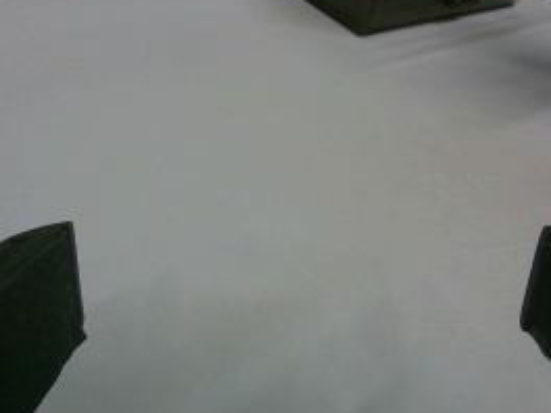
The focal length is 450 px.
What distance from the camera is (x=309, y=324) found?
0.167 m

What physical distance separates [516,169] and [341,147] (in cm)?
10.5

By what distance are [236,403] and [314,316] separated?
0.146ft

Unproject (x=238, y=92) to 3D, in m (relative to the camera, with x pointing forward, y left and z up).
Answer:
(0.268, 0.022, 0.066)

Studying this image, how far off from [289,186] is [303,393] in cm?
10.0

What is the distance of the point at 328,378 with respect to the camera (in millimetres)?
154

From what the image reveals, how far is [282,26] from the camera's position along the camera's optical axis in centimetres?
34.1

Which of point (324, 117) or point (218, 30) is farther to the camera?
point (218, 30)

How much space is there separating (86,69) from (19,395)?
22.7 centimetres

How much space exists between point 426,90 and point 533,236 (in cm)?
13.0

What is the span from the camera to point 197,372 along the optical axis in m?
0.146

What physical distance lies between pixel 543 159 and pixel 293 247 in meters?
0.182

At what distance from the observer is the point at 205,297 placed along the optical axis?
0.546ft

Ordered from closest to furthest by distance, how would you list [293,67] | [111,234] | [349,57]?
[111,234] → [293,67] → [349,57]

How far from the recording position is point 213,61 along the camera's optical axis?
28.8 centimetres

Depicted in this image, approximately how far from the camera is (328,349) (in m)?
0.161

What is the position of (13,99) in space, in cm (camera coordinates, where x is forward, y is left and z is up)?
(22.6, 13.3, 5.4)

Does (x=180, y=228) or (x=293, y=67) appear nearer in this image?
(x=180, y=228)

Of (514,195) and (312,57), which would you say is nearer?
(514,195)

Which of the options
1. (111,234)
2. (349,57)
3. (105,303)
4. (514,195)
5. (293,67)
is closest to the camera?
(105,303)

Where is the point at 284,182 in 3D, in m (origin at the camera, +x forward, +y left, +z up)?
(0.219, -0.004, 0.011)

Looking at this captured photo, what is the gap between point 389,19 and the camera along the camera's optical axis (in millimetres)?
361

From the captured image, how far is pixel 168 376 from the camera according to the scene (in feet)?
0.469
